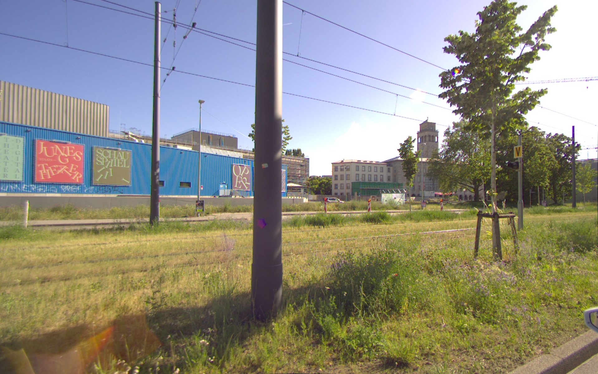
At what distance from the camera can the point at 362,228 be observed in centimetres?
1284

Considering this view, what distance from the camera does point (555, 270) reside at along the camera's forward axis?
213 inches

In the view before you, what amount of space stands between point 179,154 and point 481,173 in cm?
3907

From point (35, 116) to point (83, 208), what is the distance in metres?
37.9

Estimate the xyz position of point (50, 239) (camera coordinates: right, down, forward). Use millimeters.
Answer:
(-7907, 1508, 9655)

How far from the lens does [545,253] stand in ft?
18.7

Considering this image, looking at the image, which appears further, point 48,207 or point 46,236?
point 48,207

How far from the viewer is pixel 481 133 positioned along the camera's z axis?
6.98 metres

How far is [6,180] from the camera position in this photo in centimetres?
3014

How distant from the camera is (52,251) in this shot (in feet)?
25.3

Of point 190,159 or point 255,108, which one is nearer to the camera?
point 255,108

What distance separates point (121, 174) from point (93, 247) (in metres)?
35.7

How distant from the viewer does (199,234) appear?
1159cm

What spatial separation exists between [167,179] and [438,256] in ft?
143

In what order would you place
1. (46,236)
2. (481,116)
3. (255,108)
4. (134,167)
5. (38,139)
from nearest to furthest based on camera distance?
(255,108) → (481,116) → (46,236) → (38,139) → (134,167)

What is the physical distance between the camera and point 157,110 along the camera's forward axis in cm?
1369

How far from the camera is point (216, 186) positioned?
51348 millimetres

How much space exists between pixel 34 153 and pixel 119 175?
335 inches

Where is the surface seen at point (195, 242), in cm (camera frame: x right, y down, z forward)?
(-318, 153, 925)

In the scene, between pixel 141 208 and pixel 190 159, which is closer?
pixel 141 208

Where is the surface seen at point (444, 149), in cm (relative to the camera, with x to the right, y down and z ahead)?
(3590, -962, 7683)

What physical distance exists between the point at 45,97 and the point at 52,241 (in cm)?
5342

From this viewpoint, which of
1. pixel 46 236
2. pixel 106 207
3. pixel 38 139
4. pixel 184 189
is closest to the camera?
pixel 46 236
